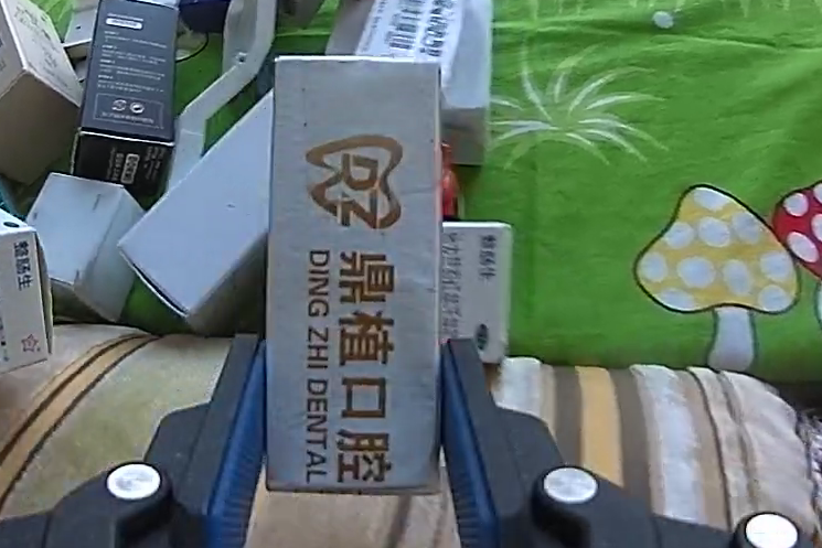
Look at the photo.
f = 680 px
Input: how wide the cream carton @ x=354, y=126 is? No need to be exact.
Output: 1 inch
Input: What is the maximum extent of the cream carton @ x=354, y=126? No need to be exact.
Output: 3 inches
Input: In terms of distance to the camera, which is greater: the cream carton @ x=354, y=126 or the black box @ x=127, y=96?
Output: the black box
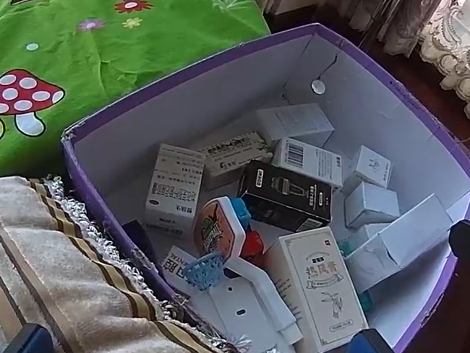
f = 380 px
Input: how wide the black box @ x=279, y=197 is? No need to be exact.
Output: 2 inches
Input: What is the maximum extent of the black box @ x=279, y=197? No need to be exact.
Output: 3 inches
